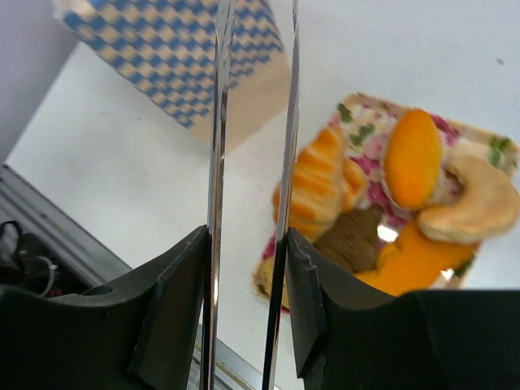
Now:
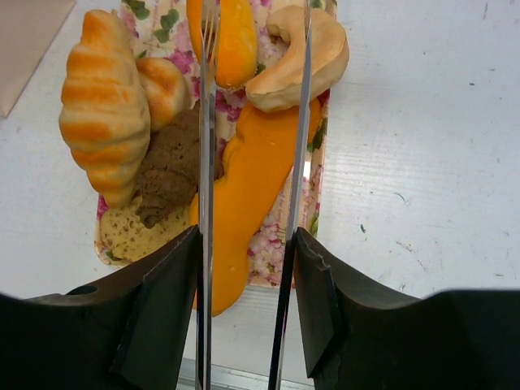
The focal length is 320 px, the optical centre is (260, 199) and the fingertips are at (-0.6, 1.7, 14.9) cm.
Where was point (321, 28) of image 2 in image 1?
[499, 191]
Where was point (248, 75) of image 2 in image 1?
[421, 201]
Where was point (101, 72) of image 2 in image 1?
[322, 173]
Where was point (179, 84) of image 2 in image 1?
[362, 187]
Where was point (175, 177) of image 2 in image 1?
[343, 261]
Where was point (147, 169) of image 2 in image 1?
[323, 246]
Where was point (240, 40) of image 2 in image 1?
[426, 176]
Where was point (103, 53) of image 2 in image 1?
[327, 159]
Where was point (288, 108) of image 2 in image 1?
[449, 243]
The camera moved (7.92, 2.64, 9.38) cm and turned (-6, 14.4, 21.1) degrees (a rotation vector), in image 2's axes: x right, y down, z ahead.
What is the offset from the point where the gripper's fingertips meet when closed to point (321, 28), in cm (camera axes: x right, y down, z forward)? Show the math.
In image 1: (499, 191)
Lens distortion: small
Without the rotation = (499, 191) rotated by (6, -14.4, -21.1) degrees = (375, 98)
Disparity in y = 98 - 28 = 70 px
Pixels from centre = 98 - 199 = -101 px
Depth = (focal length * move down - pixels from centre * move ahead) / disparity = (320 * 2.64 - (-101) * 9.38) / 70 = (844.8 - (-947.38)) / 70 = 1792.18 / 70 = 25.6 cm
Right of the camera ~ 4.9 cm
Down from the camera ~ -13.9 cm
From the fingertips = (right, down, depth) - fingertips = (4.9, -13.9, 25.6) - (-0.6, 1.7, 14.9) = (5.5, -15.6, 10.7) cm
Between the fingers? no
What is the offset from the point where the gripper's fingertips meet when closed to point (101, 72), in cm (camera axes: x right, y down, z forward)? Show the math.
In image 1: (322, 173)
Lens distortion: small
Without the rotation = (322, 173) rotated by (6, -14.4, -21.1) degrees = (223, 134)
Disparity in x = 223 - 101 = 122 px
Pixels from centre = 223 - 260 = -37 px
Depth = (focal length * move right - pixels from centre * move ahead) / disparity = (320 * 7.92 - (-37) * 9.38) / 122 = (2534.4 - (-347.06)) / 122 = 2881.46 / 122 = 23.6 cm
Right of the camera ~ -11.9 cm
Down from the camera ~ -9.5 cm
From the fingertips = (right, down, depth) - fingertips = (-11.9, -9.5, 23.6) - (-0.6, 1.7, 14.9) = (-11.3, -11.2, 8.7) cm
Between the fingers? no
